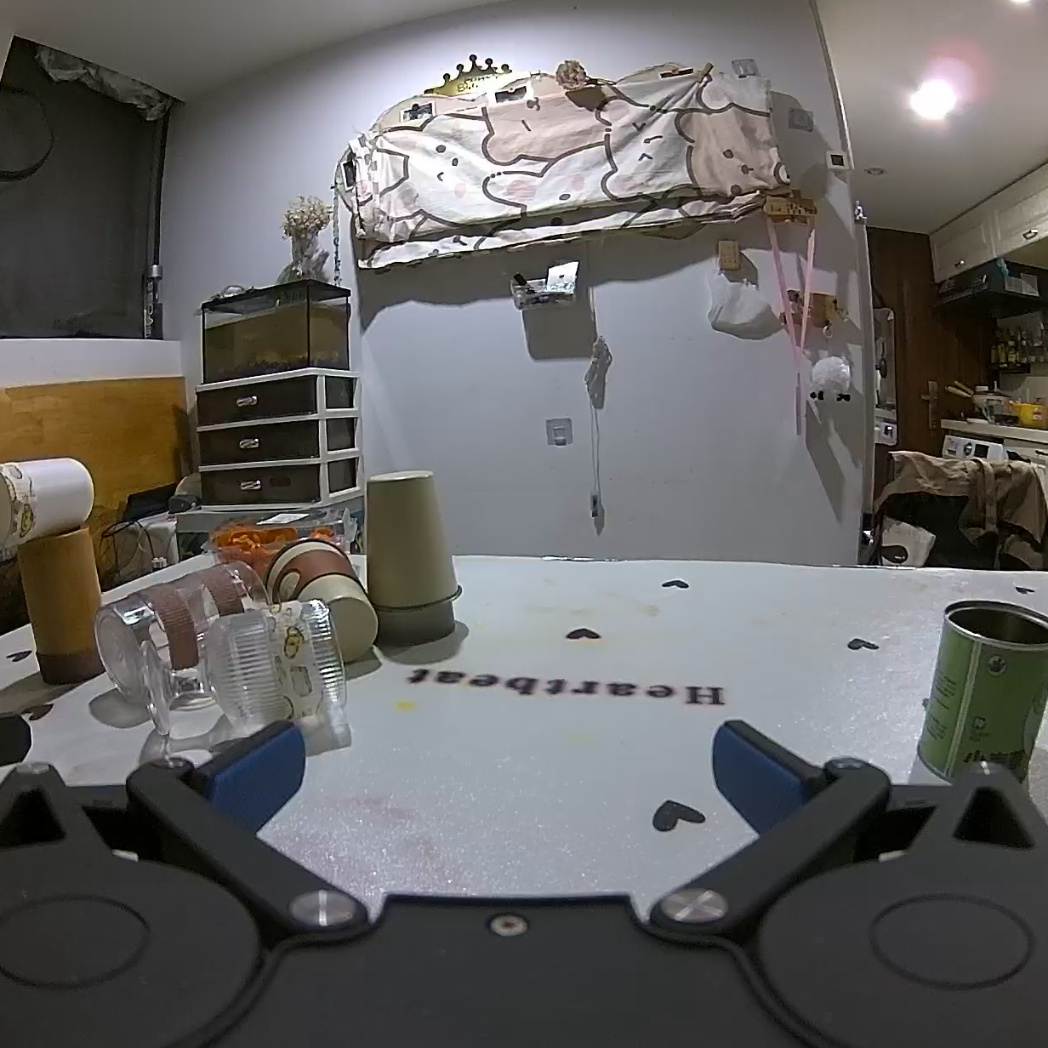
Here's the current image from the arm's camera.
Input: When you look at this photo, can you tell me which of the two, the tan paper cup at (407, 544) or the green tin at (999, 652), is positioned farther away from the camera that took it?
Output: the tan paper cup
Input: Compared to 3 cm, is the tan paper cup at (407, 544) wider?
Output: yes
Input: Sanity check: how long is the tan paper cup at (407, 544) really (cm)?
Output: 10.5 cm
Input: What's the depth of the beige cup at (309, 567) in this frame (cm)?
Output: 47.3 cm
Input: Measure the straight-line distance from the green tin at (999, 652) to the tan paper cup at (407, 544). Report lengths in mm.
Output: 406 mm
